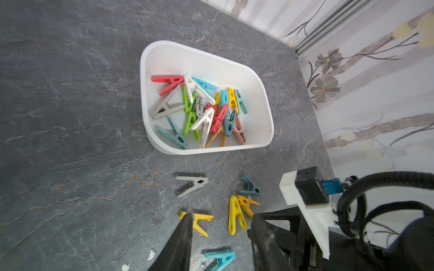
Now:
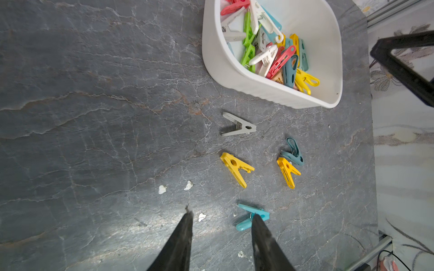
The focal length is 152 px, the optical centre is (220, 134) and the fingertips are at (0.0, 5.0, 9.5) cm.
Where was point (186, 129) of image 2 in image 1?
[142, 202]
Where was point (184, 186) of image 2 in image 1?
[147, 257]
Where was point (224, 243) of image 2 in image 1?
out of view
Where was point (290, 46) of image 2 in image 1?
[225, 103]
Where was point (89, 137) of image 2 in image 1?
[47, 246]
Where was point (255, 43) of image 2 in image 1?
[194, 110]
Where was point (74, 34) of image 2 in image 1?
[25, 159]
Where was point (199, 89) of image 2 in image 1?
[150, 163]
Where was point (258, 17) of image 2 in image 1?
[192, 89]
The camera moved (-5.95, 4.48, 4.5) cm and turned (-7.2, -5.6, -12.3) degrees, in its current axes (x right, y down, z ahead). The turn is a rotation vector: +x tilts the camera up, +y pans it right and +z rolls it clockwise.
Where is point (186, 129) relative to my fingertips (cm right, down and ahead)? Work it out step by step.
Same point in image 1: (142, 202)
Lens distortion: small, but non-square pixels can throw off triangulation
Estimated depth ≈ 18.2 cm
Right of the camera = (x - centre x) · depth / focal length = (186 - 220) · 18.2 / 152 = -4.1 cm
Down from the camera = (y - centre y) · depth / focal length = (129 - 134) · 18.2 / 152 = -0.6 cm
From the fingertips = (right, down, depth) - fingertips = (-4.1, -0.6, 18.2) - (0.0, 5.0, 9.5) = (-4.1, -5.6, 8.7) cm
Between the fingers? no
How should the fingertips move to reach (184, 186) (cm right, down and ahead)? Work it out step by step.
Same point in image 1: (147, 257)
Lens distortion: small
Corrected for the turn = (147, 257) rotated by (7.2, 5.6, 12.3) degrees = (150, 210)
Disparity in x = 150 - 184 = -34 px
Pixels from centre = 150 - 220 = -70 px
Depth = (focal length · move right - pixels from centre · move ahead) / disparity = (152 · (-5.95) - (-70) · 4.5) / (-34) = (-904.4 - (-315)) / (-34) = -589.4 / (-34) = 17.3 cm
Right of the camera ≈ -4.1 cm
Down from the camera ≈ 5.6 cm
From the fingertips = (right, down, depth) - fingertips = (-4.1, 5.6, 17.3) - (0.0, 5.0, 9.5) = (-4.1, 0.6, 7.8) cm
Between the fingers? no
